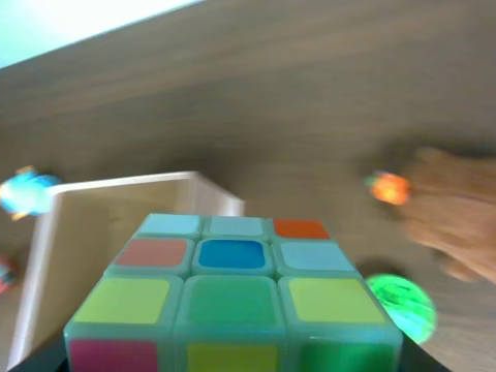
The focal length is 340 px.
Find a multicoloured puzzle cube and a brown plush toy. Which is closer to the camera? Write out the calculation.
Multicoloured puzzle cube: at (272, 310), depth ~ 6.2 cm
Brown plush toy: at (476, 212), depth ~ 27.7 cm
Compare the depths: 6.2 < 27.7
Closer to the camera: multicoloured puzzle cube
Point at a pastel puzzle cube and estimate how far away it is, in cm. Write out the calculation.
Position in the image: (230, 334)
Endpoints: (176, 323), (283, 323)
Span in the image = 283 - 176 = 107 px
True span ~ 1.9 cm
Depth = focal length * true span / span in the image = 340 * 1.9 / 107 = 6.0 cm
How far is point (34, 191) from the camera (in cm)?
49.3
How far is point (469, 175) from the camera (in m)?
0.288
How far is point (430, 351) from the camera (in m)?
0.264
